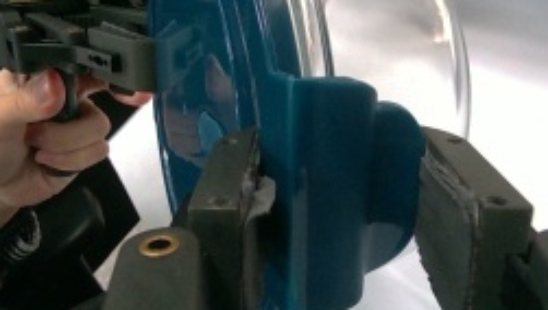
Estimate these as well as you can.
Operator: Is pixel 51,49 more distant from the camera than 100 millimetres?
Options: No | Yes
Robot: Yes
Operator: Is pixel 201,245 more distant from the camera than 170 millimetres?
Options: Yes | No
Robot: No
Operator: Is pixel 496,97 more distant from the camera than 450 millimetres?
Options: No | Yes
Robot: No
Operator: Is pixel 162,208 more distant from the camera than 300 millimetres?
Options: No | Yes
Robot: Yes
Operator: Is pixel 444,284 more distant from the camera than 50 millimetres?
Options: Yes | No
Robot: Yes
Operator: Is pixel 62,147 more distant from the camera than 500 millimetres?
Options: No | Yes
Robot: No
